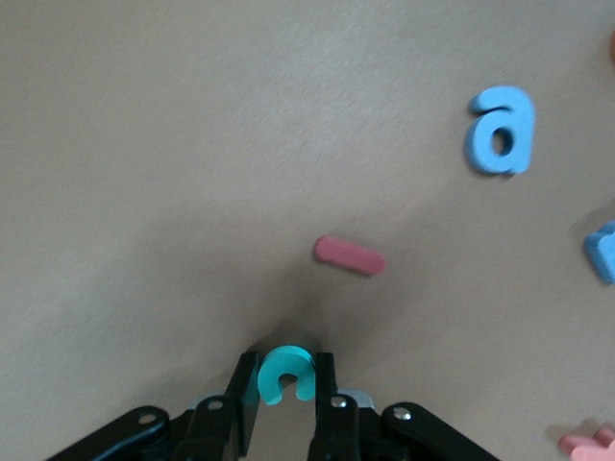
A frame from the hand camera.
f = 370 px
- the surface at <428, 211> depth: 0.156 m
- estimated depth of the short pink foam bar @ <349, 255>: 0.150 m
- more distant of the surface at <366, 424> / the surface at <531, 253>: the surface at <531, 253>
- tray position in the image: tray not found
